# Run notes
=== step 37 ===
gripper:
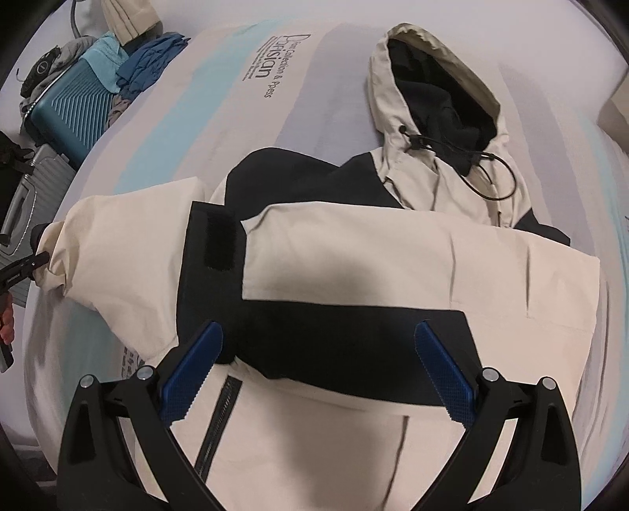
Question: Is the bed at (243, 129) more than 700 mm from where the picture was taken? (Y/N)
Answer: N

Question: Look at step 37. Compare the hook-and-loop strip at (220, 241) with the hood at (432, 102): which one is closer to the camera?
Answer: Going with the hook-and-loop strip.

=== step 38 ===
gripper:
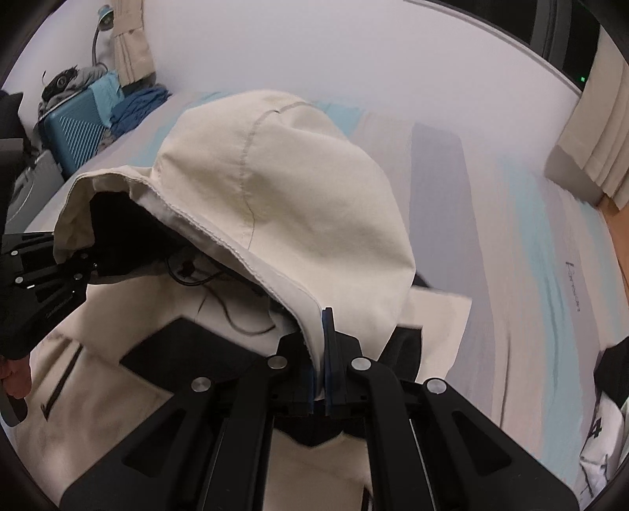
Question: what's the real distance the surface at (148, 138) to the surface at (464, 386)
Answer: Best guess: 897 mm.

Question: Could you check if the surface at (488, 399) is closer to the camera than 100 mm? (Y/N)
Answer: N

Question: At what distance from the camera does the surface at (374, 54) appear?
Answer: Depth: 509 mm.

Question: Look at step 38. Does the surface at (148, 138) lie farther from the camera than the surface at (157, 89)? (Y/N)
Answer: N

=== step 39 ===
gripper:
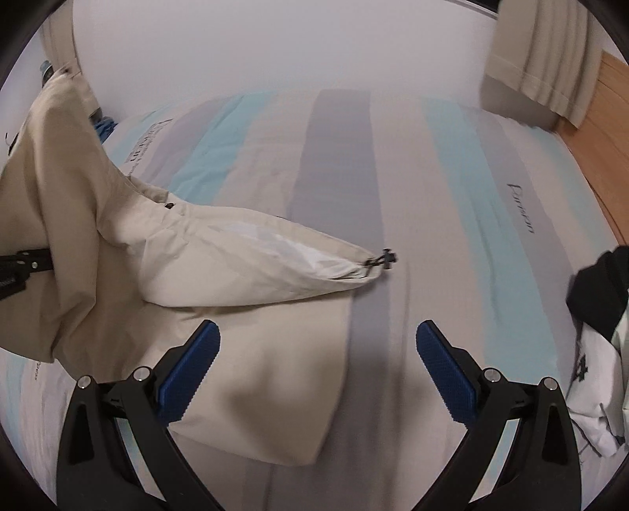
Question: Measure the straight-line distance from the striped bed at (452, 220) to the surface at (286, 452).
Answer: I'd say 406 mm.

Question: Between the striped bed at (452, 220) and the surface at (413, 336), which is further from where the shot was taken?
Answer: The striped bed at (452, 220), it's more distant.

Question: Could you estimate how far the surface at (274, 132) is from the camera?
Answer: Approximately 513 mm.

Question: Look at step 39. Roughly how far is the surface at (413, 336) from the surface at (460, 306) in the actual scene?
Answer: About 81 mm apart.

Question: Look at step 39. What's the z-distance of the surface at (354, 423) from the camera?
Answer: 206 mm.

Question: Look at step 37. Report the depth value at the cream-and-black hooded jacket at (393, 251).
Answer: The cream-and-black hooded jacket at (393, 251) sits about 204 mm away.

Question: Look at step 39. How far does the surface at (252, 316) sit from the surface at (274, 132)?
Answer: Looks like 435 mm.

